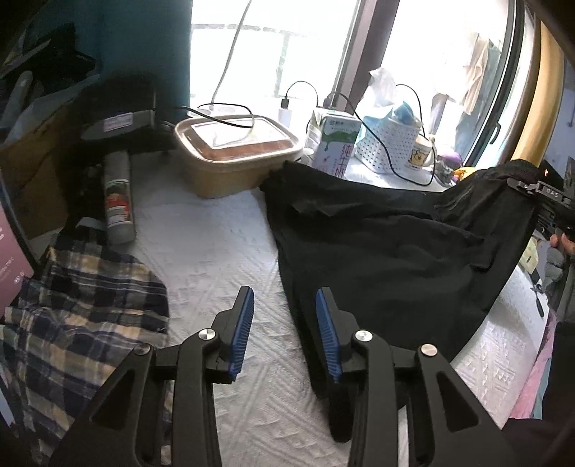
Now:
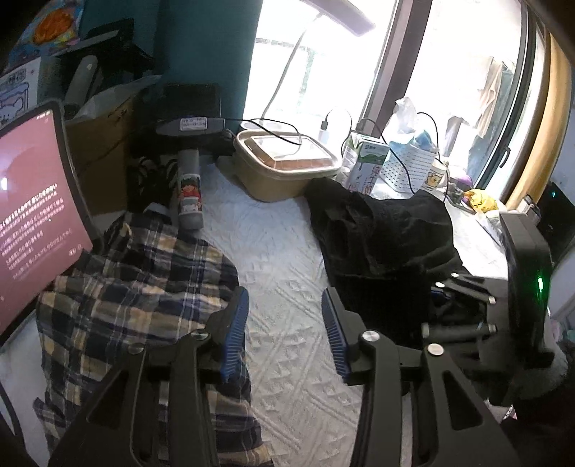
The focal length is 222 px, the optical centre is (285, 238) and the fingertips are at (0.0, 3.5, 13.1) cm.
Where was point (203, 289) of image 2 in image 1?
[125, 316]
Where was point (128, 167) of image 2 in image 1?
[65, 180]
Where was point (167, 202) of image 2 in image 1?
[102, 213]
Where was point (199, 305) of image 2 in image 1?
[112, 339]
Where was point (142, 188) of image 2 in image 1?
[85, 199]
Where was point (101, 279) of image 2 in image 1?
[32, 310]
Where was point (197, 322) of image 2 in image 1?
[103, 362]
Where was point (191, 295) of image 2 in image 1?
[108, 326]
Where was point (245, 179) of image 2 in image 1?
[188, 175]
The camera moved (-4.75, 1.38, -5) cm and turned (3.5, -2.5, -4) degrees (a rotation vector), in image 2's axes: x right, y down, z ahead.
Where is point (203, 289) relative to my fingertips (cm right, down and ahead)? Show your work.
In image 1: (125, 316)
Lens distortion: too large to triangulate
Estimated depth ≈ 17.7 cm
Right of the camera ≈ -7.0 cm
Down from the camera ≈ 4.4 cm
Offset = (right, down, depth) - fingertips = (-7.0, 4.4, 17.7) - (0.0, 3.5, 13.1) = (-7.0, 0.9, 4.6) cm
Would closing now pinch that exact spot? no
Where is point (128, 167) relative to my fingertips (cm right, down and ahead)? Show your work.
In image 1: (65, 180)
Lens distortion: too large to triangulate
Estimated depth ≈ 21.0 cm
Right of the camera ≈ -19.2 cm
Down from the camera ≈ -8.6 cm
Offset = (right, down, depth) - fingertips = (-19.2, -8.6, 21.0) - (0.0, 3.5, 13.1) = (-19.2, -12.1, 7.9) cm
Would closing now pinch that exact spot? no
